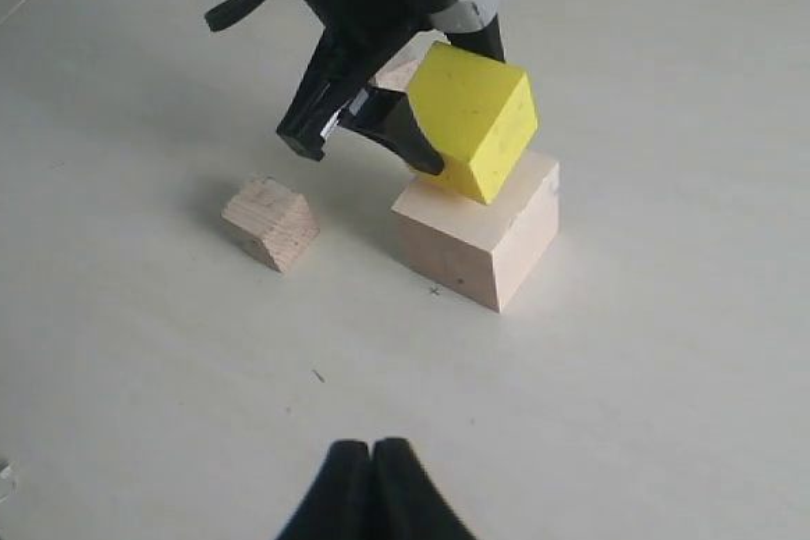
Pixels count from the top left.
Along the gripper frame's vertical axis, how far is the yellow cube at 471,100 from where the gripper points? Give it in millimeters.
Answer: 44 mm up
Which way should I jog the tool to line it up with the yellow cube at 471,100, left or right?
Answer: right
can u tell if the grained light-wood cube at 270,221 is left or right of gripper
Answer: left
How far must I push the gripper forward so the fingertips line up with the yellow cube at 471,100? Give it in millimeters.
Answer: 292 mm
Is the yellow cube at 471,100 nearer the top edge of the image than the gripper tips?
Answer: yes
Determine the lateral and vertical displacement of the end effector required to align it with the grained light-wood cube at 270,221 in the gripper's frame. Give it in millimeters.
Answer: 66 mm to the left, 52 mm down
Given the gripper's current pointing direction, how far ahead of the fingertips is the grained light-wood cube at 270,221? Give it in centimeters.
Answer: 40.6 cm
